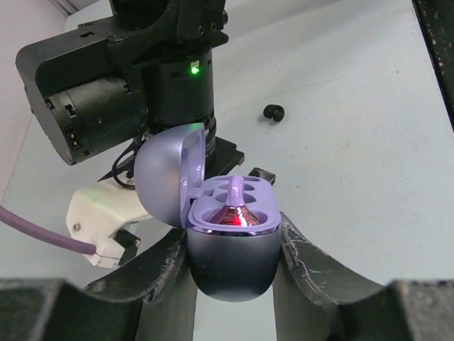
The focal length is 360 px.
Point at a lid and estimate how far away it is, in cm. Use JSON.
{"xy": [170, 159], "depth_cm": 9.9}
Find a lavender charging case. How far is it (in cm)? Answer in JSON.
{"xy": [233, 250], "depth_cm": 9.5}
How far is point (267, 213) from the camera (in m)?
0.105
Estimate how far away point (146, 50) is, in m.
0.210
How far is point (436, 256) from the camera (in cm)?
30.2
